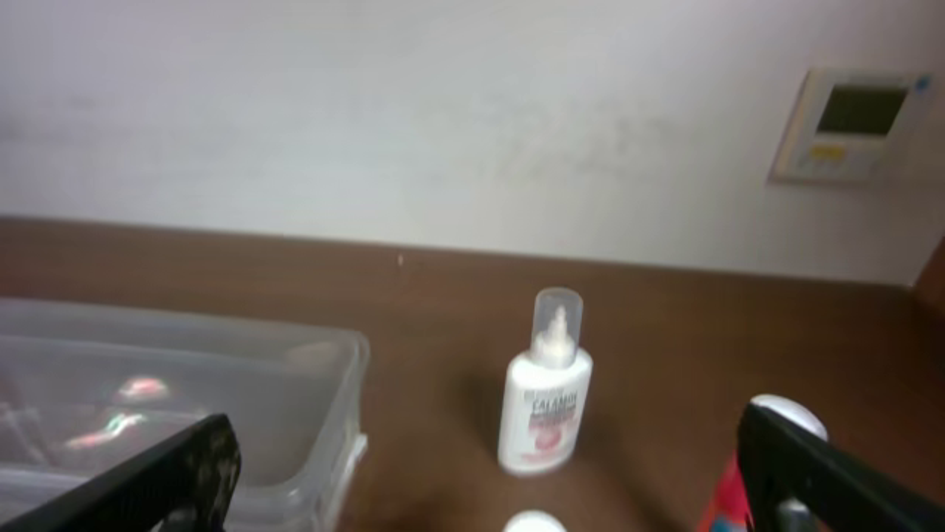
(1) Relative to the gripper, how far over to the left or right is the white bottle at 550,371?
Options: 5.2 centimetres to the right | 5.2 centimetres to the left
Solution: 5.2 centimetres to the right
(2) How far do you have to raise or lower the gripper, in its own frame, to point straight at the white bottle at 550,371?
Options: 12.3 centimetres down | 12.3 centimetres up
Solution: 12.3 centimetres down
